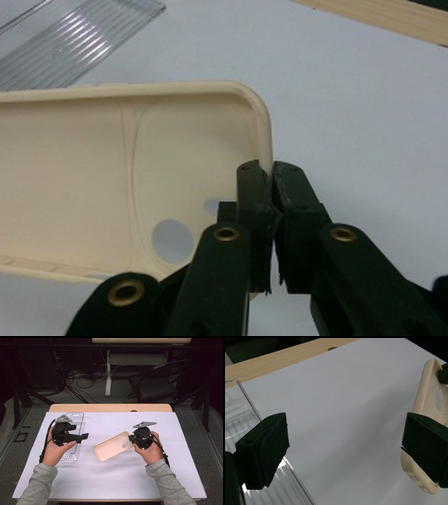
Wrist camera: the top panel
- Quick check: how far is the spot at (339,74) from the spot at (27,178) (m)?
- Roughly 0.26 m in a straight line.
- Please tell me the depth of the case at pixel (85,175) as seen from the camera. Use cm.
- The depth is 11 cm.
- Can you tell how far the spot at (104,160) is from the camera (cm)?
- I'd estimate 10 cm.
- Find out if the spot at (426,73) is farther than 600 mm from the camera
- No
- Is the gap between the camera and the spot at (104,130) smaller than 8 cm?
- No
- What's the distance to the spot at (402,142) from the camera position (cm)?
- Maybe 24 cm.
